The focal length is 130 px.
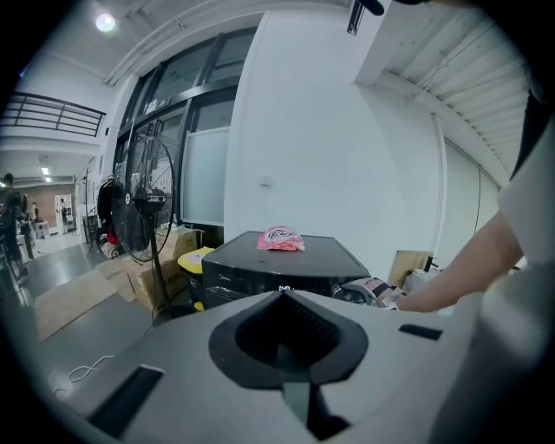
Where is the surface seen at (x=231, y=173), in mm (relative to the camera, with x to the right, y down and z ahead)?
(-418, -449, 1078)

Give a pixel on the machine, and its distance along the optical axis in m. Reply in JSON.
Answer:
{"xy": [278, 264], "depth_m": 0.430}

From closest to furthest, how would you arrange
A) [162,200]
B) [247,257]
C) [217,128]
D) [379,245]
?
1. [247,257]
2. [162,200]
3. [379,245]
4. [217,128]

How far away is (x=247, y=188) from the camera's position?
1.105 m

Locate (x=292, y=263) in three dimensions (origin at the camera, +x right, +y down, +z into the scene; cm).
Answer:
(4.8, 14.0, 44.7)

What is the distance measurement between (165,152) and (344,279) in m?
2.525

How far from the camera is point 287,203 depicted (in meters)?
1.084

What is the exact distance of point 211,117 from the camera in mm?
1408

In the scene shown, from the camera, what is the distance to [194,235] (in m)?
1.334

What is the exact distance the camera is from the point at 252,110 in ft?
3.207

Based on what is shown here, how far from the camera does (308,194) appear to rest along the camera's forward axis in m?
1.051

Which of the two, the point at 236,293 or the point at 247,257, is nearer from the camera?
the point at 236,293

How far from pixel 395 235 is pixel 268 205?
1.234 m

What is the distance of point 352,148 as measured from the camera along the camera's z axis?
936 millimetres

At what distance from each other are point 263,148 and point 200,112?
4.890 ft

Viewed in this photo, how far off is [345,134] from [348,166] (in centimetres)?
28.3

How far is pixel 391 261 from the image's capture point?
105.0 centimetres

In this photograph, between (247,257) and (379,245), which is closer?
(247,257)
